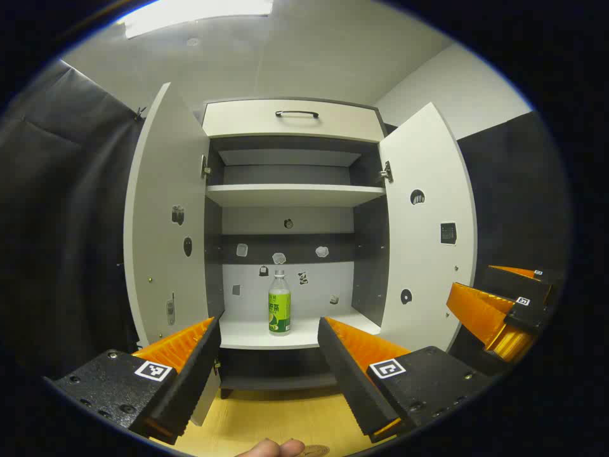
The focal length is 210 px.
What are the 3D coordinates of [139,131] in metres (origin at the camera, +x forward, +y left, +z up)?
(0.603, 0.731, 0.535)

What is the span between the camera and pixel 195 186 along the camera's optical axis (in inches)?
14.24

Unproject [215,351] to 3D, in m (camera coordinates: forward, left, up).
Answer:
(0.111, 0.060, -0.103)

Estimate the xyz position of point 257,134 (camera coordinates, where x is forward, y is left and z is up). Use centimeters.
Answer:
(44.2, 10.7, 26.5)

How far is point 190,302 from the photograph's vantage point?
314 mm

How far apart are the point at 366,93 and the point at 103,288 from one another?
2530 mm

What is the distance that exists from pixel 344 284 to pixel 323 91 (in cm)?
196.7

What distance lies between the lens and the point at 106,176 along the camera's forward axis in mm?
449

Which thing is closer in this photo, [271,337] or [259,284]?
[271,337]

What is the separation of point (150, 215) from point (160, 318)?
16.0cm

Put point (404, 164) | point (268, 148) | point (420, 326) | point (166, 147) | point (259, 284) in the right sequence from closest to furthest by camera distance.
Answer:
point (166, 147)
point (420, 326)
point (404, 164)
point (268, 148)
point (259, 284)

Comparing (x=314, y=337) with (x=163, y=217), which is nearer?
(x=163, y=217)

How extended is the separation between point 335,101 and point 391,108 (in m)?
1.76

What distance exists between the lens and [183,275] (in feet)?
0.97

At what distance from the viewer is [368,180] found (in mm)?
605

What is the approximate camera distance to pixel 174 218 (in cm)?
27.1

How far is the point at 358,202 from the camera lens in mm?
663

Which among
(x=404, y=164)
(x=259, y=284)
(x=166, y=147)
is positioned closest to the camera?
(x=166, y=147)

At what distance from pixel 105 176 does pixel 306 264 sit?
0.84m

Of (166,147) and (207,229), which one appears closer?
(166,147)

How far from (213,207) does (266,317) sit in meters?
0.45

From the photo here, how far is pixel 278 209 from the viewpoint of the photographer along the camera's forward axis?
70.0cm

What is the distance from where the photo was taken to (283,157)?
631 millimetres
